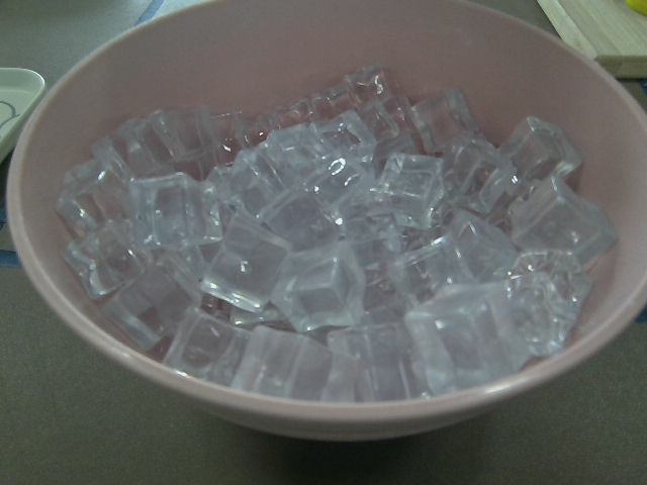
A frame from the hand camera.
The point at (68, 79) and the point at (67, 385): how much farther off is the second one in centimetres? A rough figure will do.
Approximately 3 centimetres

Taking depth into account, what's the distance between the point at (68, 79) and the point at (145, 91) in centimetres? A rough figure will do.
Approximately 3 centimetres

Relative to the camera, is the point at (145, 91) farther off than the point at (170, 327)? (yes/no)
Yes

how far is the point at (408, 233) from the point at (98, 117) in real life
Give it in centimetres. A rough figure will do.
Approximately 13 centimetres

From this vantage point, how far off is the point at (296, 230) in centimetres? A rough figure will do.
Approximately 18 centimetres

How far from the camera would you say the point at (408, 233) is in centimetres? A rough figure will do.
Approximately 18 centimetres

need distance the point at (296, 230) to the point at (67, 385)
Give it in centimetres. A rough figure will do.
Approximately 12 centimetres

